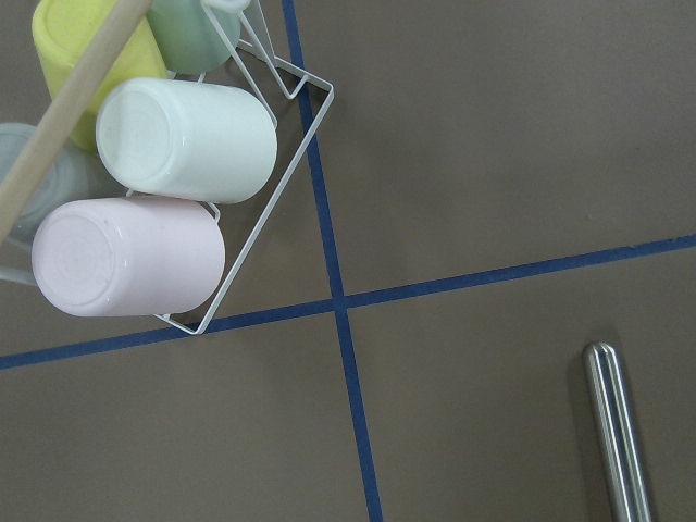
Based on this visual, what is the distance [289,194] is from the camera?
16.07 inches

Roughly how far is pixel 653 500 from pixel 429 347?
193 mm

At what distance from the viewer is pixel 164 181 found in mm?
260

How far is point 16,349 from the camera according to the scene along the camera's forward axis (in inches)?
15.61

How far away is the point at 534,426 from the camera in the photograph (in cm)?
37.8

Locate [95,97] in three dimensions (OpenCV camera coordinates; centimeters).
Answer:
(-13.3, -8.8, 26.6)

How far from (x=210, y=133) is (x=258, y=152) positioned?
0.132 feet

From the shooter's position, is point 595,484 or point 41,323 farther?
point 41,323

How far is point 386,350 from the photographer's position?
38.9 centimetres

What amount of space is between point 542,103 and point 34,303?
17.29 inches

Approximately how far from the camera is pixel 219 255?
306 mm

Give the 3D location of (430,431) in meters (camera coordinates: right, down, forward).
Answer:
(0.061, 0.125, 0.379)

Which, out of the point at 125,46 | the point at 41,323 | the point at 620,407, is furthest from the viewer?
the point at 41,323

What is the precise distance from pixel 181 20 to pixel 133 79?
6.9cm

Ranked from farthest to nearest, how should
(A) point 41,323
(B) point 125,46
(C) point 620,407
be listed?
(A) point 41,323 > (C) point 620,407 > (B) point 125,46

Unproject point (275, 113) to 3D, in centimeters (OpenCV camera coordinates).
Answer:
(-6.0, -12.4, 41.8)

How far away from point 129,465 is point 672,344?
16.60 inches

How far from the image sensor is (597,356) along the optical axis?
0.371 meters

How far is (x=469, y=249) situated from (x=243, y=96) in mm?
205

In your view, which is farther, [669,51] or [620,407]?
[669,51]

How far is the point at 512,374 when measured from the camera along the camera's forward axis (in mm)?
384

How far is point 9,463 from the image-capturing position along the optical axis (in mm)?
385

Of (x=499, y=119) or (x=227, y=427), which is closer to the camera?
(x=227, y=427)
